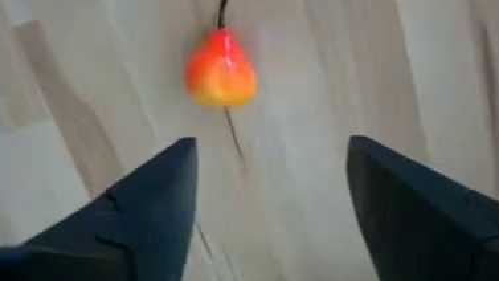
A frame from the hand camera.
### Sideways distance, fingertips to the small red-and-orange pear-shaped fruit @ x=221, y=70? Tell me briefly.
Something like 1.9 cm left.

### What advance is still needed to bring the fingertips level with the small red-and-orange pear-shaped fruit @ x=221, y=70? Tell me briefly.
8.5 cm ahead.

